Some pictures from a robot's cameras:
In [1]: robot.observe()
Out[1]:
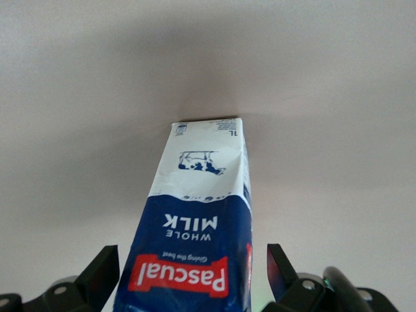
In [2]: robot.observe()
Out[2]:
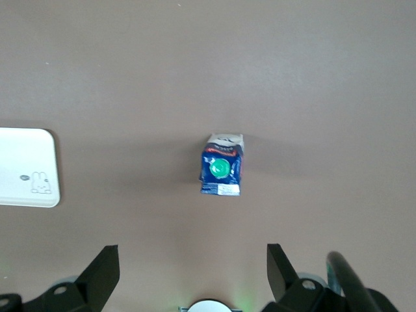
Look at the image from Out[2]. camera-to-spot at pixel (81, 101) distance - 64 centimetres
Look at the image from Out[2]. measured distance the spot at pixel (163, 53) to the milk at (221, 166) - 34 centimetres
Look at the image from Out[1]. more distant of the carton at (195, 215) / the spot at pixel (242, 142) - The spot at pixel (242, 142)
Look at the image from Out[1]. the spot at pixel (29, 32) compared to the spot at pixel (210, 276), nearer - The spot at pixel (210, 276)
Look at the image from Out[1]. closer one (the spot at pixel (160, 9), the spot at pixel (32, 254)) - The spot at pixel (160, 9)
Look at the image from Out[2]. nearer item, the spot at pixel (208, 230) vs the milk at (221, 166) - The milk at (221, 166)
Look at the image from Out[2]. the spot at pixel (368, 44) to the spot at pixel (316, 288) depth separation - 44 centimetres
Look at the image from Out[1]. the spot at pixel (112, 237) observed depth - 39 centimetres
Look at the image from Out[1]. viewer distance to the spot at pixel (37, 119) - 29 centimetres
